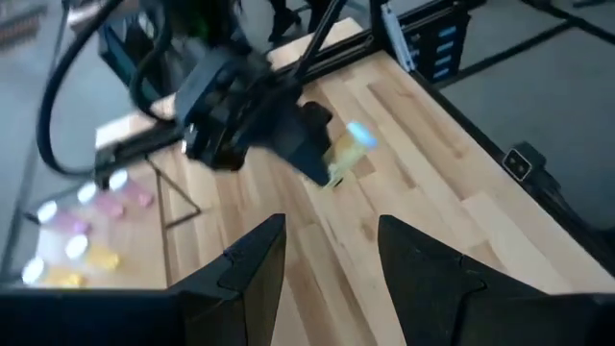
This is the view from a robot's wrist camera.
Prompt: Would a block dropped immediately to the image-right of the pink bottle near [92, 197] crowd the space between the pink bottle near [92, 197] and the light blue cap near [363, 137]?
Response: yes

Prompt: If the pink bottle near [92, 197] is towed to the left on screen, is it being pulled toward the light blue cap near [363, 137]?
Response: no

